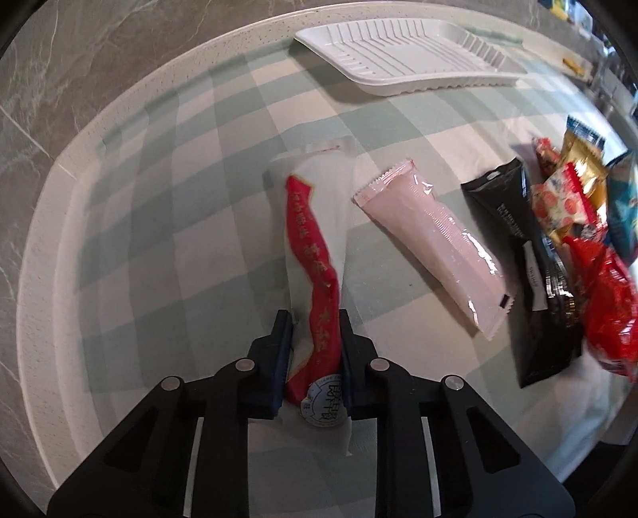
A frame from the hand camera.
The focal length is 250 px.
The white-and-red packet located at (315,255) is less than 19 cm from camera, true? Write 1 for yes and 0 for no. 1
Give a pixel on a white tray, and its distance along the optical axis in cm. (411,56), 19.2 cm
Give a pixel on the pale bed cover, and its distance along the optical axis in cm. Can't see any pale bed cover.
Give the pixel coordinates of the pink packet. (435,247)
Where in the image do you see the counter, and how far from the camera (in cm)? (160,223), 15.0 cm
